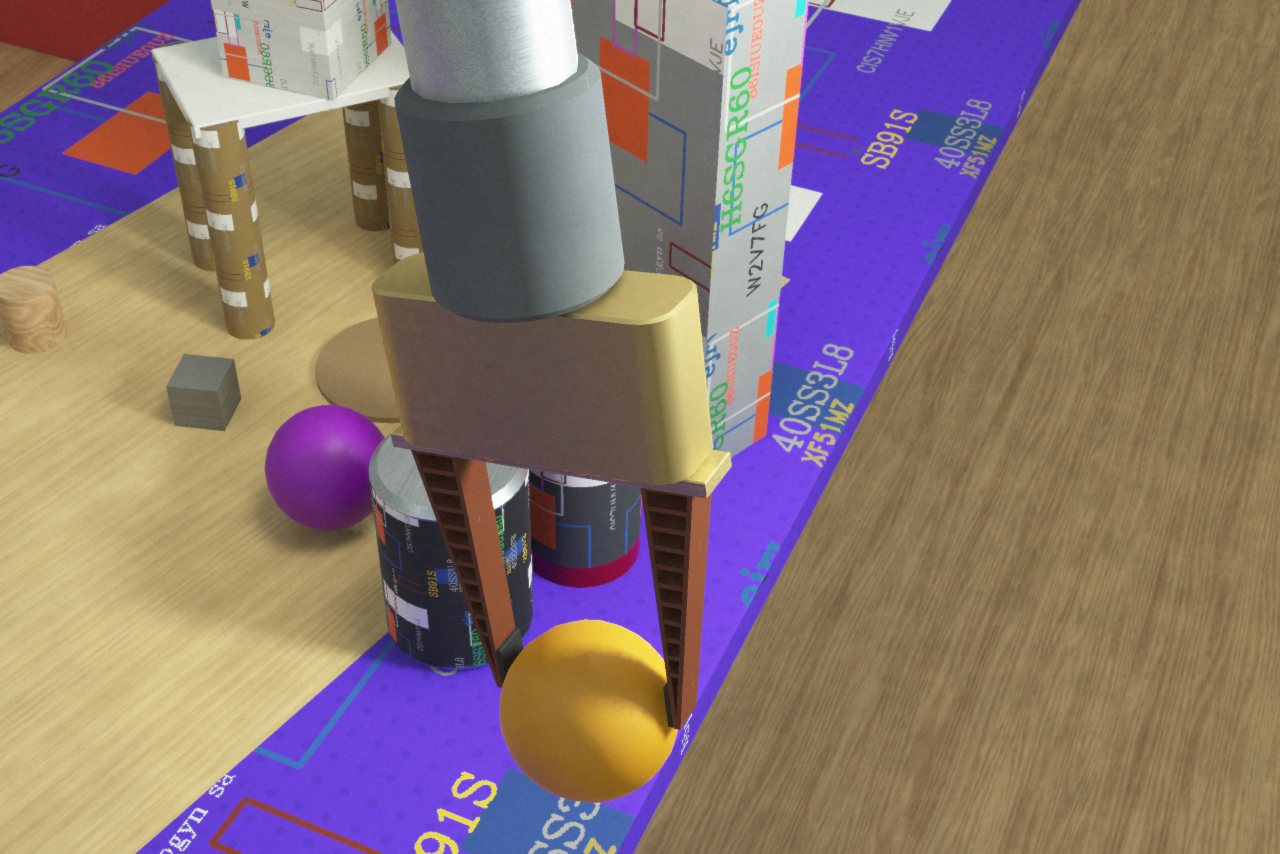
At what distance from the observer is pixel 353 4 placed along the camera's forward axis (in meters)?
0.902

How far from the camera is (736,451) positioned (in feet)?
2.978

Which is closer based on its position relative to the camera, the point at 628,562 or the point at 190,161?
the point at 628,562

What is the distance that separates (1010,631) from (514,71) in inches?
69.05

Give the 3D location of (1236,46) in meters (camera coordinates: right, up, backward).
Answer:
(1.250, 0.797, -3.328)

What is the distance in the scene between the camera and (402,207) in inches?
38.45

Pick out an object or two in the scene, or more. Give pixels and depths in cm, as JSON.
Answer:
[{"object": "ball", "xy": [323, 466], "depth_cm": 81.2}, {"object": "cylinder", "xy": [31, 310], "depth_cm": 94.7}]

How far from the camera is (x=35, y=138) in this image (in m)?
1.155

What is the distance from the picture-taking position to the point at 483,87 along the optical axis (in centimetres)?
44.0

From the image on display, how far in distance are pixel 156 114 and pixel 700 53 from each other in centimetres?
59.8

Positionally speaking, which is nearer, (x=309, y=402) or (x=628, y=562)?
(x=628, y=562)

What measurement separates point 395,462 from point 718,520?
20.9 cm

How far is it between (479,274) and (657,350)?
57 mm

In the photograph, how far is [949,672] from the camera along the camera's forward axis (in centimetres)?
202.0

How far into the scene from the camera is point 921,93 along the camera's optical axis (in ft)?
4.046

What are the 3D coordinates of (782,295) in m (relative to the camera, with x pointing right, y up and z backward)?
(0.092, 0.085, -1.029)

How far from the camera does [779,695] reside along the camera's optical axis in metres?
1.986

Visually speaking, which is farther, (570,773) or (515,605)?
(515,605)
